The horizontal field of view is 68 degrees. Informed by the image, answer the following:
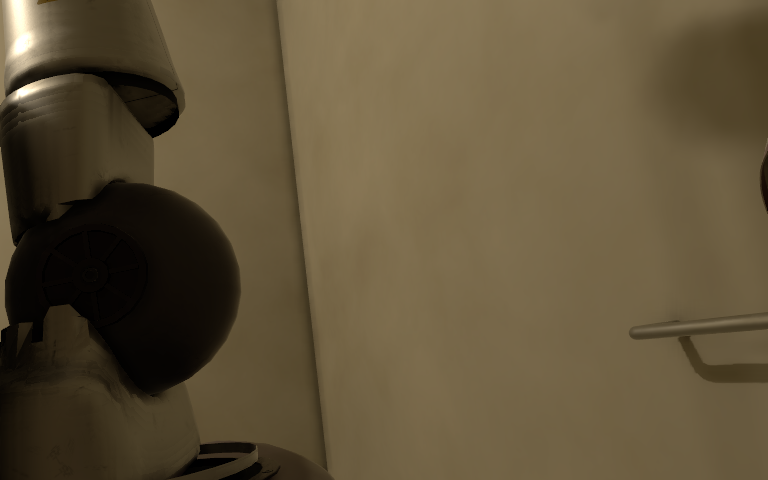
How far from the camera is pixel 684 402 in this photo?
2.014 ft

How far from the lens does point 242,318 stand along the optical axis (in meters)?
1.708

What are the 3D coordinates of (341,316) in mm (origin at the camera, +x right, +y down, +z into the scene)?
(-116, 208, 1549)

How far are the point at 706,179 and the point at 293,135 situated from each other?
147.3 centimetres

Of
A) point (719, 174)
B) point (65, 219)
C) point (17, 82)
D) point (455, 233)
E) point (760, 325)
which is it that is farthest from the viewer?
point (455, 233)

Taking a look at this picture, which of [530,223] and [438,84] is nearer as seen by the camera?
[530,223]

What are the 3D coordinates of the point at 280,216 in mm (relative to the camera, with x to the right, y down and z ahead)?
(-332, -75, 1828)

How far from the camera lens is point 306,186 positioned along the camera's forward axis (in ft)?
5.838

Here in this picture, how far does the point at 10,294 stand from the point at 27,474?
85mm

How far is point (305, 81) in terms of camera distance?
1743 mm

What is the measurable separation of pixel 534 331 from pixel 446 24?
55.6 centimetres

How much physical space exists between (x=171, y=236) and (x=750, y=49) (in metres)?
0.546

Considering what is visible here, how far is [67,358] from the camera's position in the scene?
0.244m

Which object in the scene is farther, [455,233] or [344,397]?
[344,397]

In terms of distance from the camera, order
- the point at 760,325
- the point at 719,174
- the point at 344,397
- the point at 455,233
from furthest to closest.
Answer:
the point at 344,397
the point at 455,233
the point at 719,174
the point at 760,325

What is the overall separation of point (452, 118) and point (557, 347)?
1.440 ft

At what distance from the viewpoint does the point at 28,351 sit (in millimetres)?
250

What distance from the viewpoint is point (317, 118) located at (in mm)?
1658

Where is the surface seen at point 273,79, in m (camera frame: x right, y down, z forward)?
(-0.373, -0.542, 1.926)

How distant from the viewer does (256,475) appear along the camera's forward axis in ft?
0.936

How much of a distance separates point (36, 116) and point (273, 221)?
1.550 meters

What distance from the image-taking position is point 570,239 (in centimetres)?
75.7
